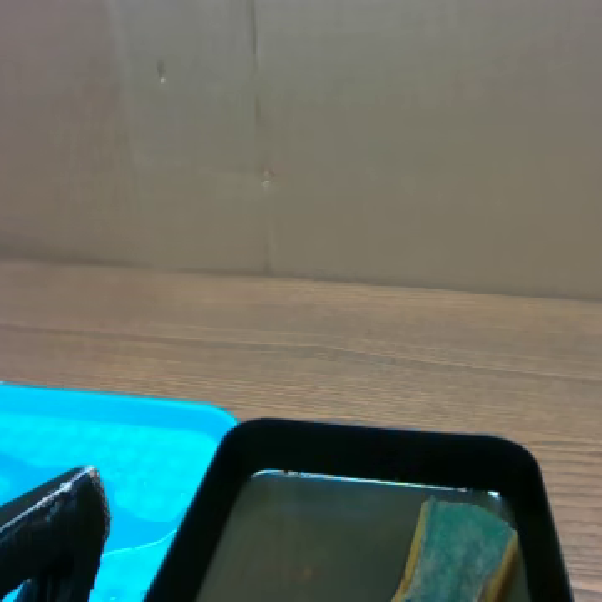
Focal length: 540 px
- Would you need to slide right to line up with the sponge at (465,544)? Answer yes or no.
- yes
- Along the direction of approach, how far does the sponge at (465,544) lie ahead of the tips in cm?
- Estimated 12.3 centimeters.
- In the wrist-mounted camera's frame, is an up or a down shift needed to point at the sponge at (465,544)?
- Down from the camera's view.
